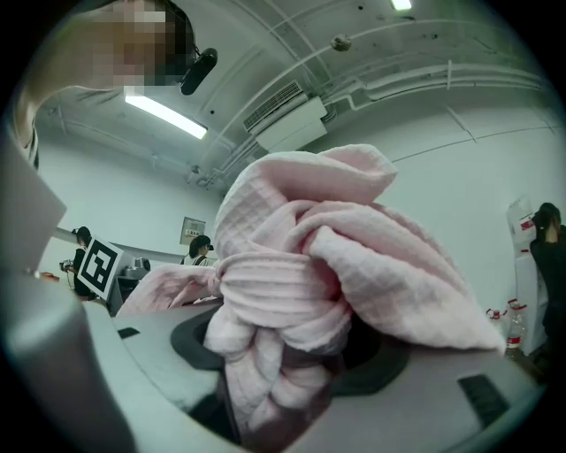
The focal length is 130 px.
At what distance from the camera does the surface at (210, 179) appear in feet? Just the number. 8.7
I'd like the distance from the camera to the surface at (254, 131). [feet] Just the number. 5.2
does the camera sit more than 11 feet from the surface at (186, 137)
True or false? False.
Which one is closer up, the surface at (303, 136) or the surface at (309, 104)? surface at (309, 104)
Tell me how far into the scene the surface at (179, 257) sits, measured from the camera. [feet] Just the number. 7.1
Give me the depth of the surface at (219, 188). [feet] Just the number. 10.0
